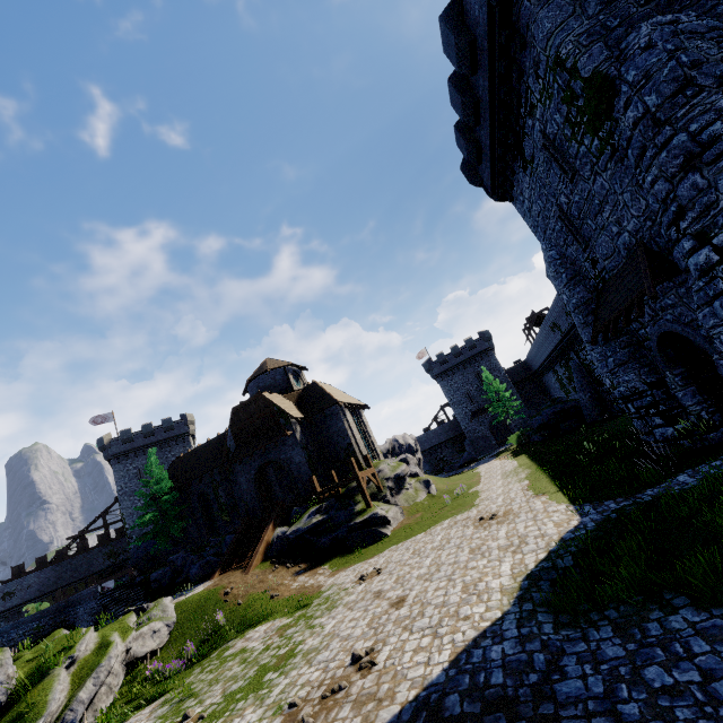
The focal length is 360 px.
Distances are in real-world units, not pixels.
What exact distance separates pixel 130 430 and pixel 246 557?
37.5 meters

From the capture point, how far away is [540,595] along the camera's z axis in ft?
24.1

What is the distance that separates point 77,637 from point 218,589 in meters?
5.78

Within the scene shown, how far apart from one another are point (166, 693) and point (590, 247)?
21.4 meters

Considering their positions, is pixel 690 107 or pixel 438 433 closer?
pixel 690 107

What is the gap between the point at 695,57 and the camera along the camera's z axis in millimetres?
7328

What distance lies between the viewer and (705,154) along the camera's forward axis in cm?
727

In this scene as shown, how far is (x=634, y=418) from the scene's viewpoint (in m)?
14.8

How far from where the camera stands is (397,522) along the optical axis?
22.2 m

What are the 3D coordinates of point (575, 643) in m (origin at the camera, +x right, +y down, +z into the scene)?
(3.52, 4.64, 5.95)

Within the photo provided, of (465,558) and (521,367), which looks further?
(521,367)

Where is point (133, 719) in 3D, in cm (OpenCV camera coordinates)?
(-671, 1053, 1065)

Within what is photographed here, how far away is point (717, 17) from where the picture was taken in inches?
319

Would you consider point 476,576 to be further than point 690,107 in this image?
Yes

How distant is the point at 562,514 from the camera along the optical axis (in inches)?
462

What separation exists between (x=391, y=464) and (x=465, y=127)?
2188 centimetres

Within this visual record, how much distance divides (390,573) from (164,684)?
8.40 meters

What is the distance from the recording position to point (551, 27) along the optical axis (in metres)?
9.52

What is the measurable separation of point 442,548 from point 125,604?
75.2 ft

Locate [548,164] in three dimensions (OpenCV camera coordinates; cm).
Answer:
(678, -714, 1310)

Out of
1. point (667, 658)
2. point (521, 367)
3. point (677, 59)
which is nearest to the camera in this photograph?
point (667, 658)

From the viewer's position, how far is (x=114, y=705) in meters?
12.2

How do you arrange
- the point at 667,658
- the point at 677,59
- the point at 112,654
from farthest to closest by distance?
the point at 112,654
the point at 677,59
the point at 667,658
